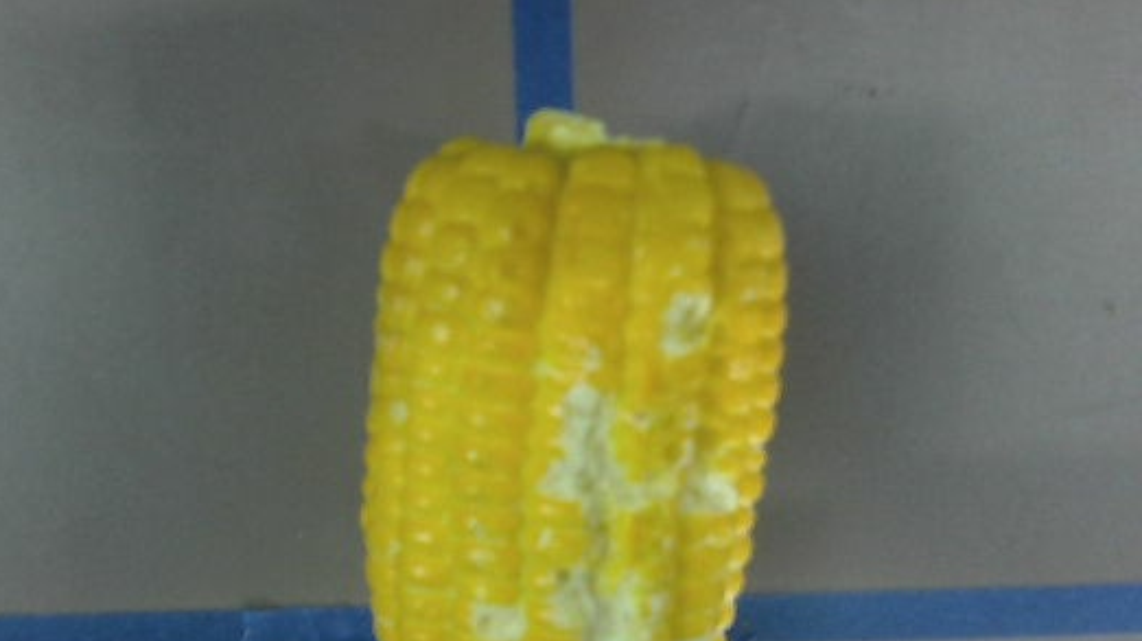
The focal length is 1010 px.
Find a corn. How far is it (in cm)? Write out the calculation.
Pixel: (585, 285)
Edge pixels: (365, 478), (751, 511)
Span in the image = sqrt((751 - 365)^2 + (511 - 478)^2) = 387 px
Actual span ≈ 4.6 cm
Distance from the camera = focal length * actual span / span in the image = 1010 * 4.6 / 387 = 12.0 cm
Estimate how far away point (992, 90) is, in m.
0.175
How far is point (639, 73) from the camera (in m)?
0.176
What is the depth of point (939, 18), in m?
0.173
